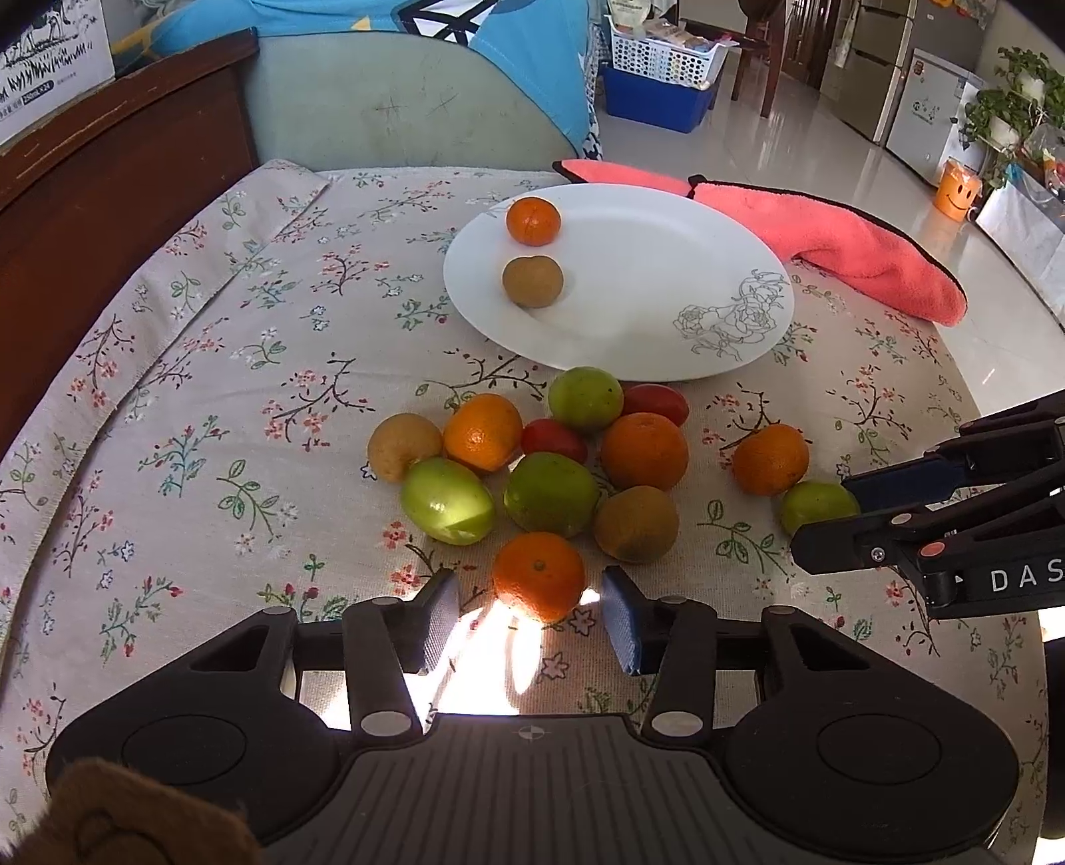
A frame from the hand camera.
**Question:** What translation vector, in centimeters, points from the camera to the small orange mandarin? Axes: x right, y down, z forward.
**Answer:** 0.2, 3.6, 15.2

**Question:** Provide the 3D position vector of the line-drawn flower in the camera's frame, axes x right, y down, z forward, in centimeters.
**Answer:** 12.6, -8.7, 24.9

